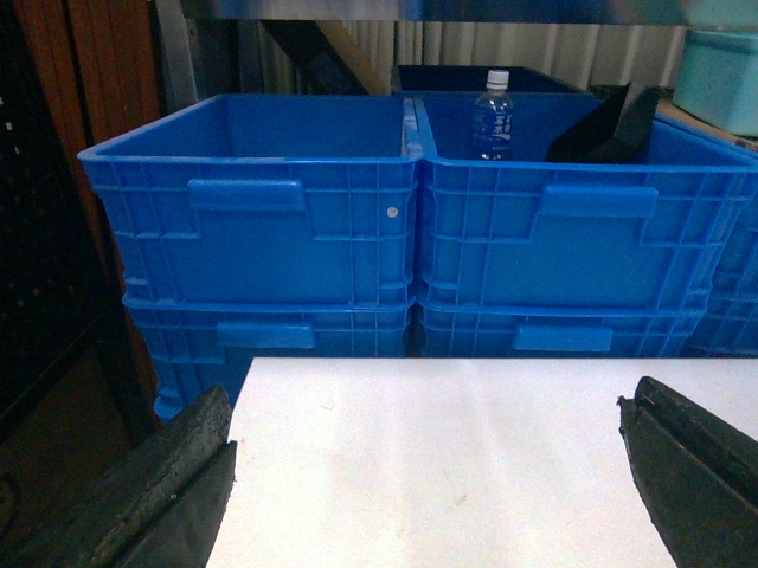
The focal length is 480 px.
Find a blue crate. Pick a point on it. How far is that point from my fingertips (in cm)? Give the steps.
Where the fingertips would meet: pixel (431, 403), depth ≈ 10.0 cm
Blue crate: pixel (445, 330), depth ≈ 51.8 cm
Forward = object depth - fingertip depth = 51.8 - 10.0 = 41.8 cm
Right of the fingertips ≈ 5.2 cm
Down from the fingertips ≈ 1.6 cm
Straight-line distance = √(forward² + right² + down²) = √(41.8² + 5.2² + 1.6²) = 42.2 cm
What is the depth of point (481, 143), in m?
0.734
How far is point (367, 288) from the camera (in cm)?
48.8
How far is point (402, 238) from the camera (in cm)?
46.4
